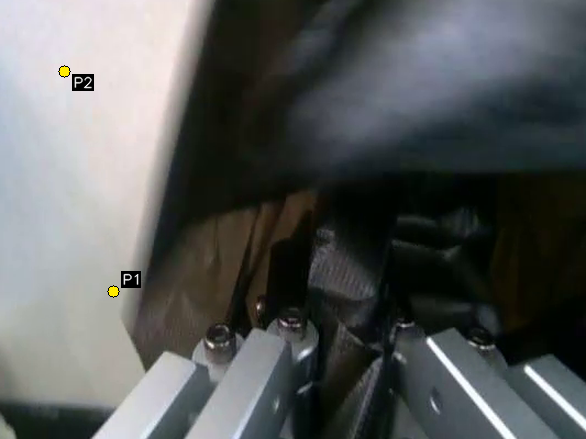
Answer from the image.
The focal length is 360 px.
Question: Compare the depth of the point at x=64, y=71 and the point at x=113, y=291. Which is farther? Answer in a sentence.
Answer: The point at x=113, y=291 is the farther one.

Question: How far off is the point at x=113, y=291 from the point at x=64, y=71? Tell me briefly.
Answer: Estimated: 16.9 cm.

